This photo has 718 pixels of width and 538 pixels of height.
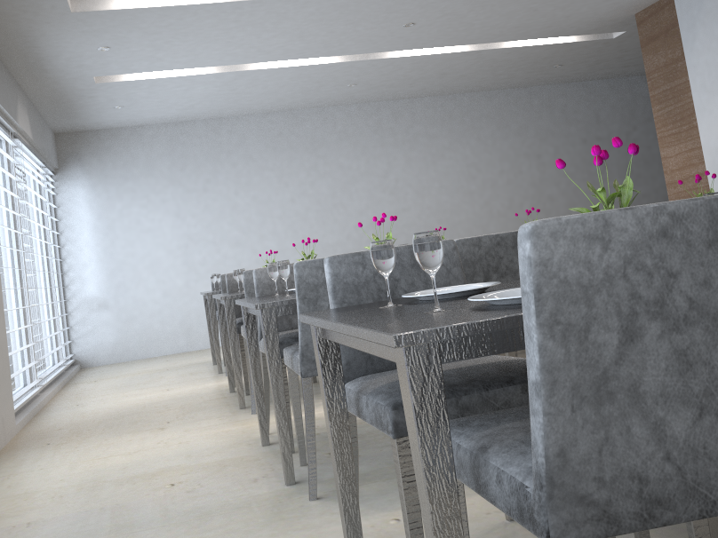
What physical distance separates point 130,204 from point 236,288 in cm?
352

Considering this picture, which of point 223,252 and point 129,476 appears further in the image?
point 223,252

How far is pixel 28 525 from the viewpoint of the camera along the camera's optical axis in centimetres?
274

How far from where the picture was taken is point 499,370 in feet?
5.77

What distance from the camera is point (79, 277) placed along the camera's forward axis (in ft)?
26.9

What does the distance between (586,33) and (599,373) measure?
6910 mm

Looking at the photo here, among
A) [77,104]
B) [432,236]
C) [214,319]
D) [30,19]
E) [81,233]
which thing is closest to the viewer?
[432,236]

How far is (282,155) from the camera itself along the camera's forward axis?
8.76 m

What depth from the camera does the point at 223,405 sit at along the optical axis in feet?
15.3

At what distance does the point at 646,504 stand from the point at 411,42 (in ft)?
19.8

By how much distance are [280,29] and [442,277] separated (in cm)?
408

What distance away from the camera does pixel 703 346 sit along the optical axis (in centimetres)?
98

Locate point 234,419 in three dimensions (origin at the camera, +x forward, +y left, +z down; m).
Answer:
(4.18, 0.65, 0.78)

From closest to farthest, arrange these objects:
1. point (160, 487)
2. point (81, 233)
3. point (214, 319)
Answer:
point (160, 487) → point (214, 319) → point (81, 233)

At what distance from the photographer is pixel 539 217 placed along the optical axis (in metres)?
9.50

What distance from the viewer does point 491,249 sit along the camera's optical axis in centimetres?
278

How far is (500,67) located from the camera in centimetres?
817

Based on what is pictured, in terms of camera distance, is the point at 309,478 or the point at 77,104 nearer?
the point at 309,478

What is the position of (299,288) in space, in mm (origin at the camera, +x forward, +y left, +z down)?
(2584, 197, 61)

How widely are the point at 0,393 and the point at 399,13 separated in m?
3.73

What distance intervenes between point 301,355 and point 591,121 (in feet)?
26.3

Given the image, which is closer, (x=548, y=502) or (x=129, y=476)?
(x=548, y=502)

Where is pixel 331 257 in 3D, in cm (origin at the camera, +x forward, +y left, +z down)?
(204, 7, -3)
